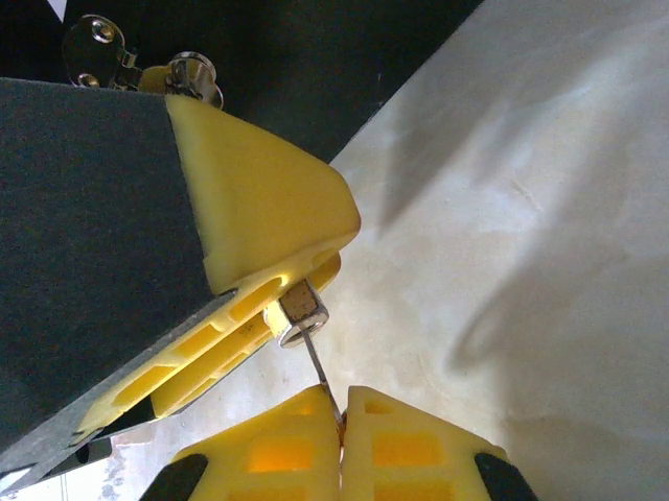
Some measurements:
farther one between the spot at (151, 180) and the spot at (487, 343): the spot at (487, 343)
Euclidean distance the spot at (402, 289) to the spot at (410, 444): 2 inches
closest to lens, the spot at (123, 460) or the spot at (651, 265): the spot at (651, 265)
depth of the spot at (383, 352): 4 inches
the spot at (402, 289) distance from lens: 4 inches
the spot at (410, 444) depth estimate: 3 inches
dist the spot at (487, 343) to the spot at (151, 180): 3 inches
